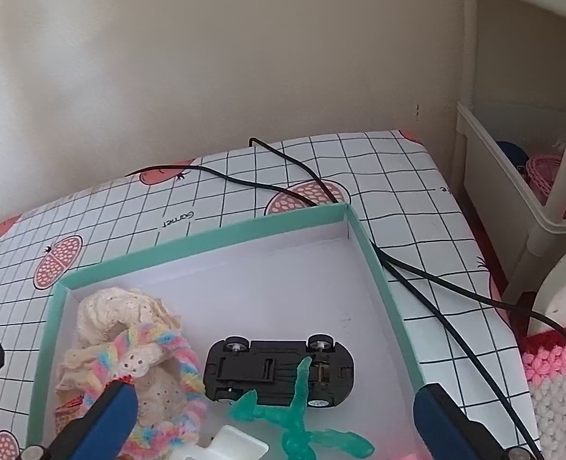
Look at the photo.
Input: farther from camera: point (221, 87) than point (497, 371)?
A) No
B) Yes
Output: B)
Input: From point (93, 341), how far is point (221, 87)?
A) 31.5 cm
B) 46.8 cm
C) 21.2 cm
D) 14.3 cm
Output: A)
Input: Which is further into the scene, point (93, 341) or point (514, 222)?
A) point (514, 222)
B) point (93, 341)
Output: A)
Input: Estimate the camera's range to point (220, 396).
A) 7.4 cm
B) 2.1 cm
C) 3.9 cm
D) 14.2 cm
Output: D)
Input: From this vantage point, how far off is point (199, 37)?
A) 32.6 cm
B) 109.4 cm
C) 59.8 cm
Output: A)
